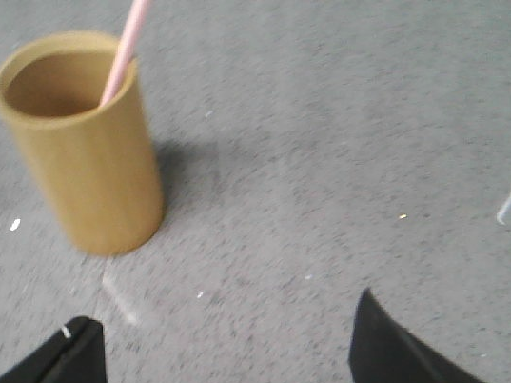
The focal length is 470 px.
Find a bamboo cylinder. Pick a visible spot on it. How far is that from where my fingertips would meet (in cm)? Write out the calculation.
Where the fingertips would meet: at (227, 346), depth ~ 11.7 cm
Bamboo cylinder: at (89, 162), depth ~ 26.9 cm
Ahead = object depth - fingertip depth = 26.9 - 11.7 = 15.2 cm
Right of the fingertips ~ -7.5 cm
Down from the fingertips ~ -6.4 cm
Straight-line distance = sqrt(ahead**2 + right**2 + down**2) = sqrt(15.2**2 + (-7.5)**2 + (-6.4)**2) = 18.1 cm
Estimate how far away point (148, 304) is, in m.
0.326
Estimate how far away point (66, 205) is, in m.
0.298
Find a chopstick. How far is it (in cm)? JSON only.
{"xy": [126, 53], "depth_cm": 26.3}
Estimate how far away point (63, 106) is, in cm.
31.9
